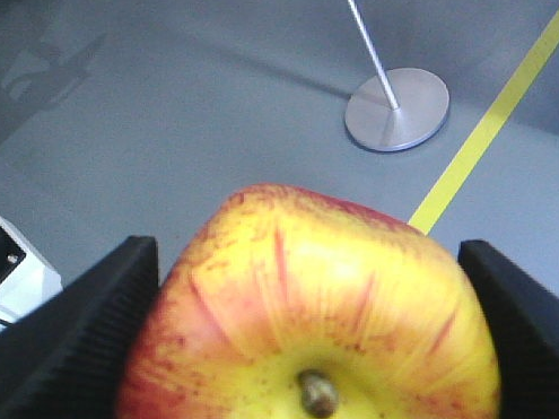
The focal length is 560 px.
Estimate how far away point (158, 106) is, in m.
1.932
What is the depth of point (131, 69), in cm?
214.4
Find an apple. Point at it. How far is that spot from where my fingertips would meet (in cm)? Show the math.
Where the fingertips would meet: at (311, 277), depth: about 12.0 cm
Apple: at (307, 310), depth: about 8.7 cm
Forward = object depth - fingertip depth = 8.7 - 12.0 = -3.3 cm
Right of the fingertips: about -0.1 cm
Down from the fingertips: about -0.3 cm
Total distance = sqrt(forward^2 + right^2 + down^2) = sqrt((-3.3)^2 + (-0.1)^2 + (-0.3)^2) = 3.3 cm
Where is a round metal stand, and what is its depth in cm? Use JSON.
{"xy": [383, 122], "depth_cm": 147.3}
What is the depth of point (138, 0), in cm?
248.9
